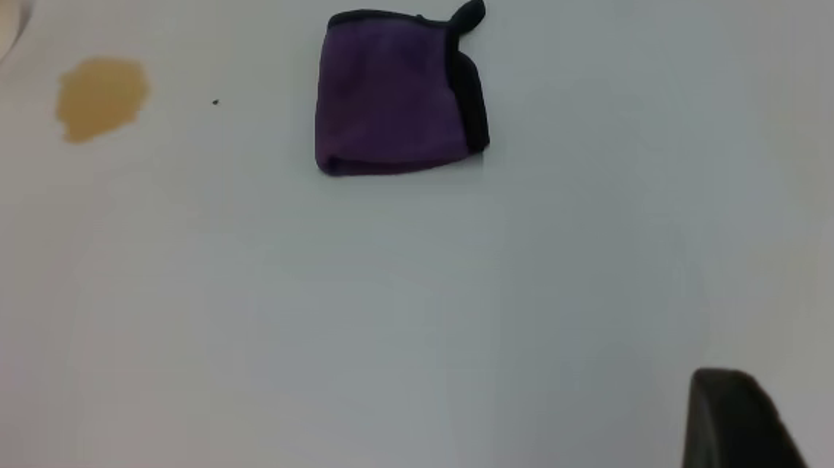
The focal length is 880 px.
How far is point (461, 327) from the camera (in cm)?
50.8
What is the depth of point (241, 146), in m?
0.57
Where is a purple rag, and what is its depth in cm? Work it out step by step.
Pixel: (391, 94)
Opposite edges: (319, 90), (480, 84)
Size in pixels = sqrt((480 - 319)^2 + (90 - 84)^2) = 161 px
Actual size: about 10.7 cm
Distance = focal length * actual size / size in pixels = 880 * 10.7 / 161 = 58.5 cm
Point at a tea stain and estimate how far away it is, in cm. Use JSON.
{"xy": [101, 98], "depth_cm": 59.4}
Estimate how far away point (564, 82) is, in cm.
60.6
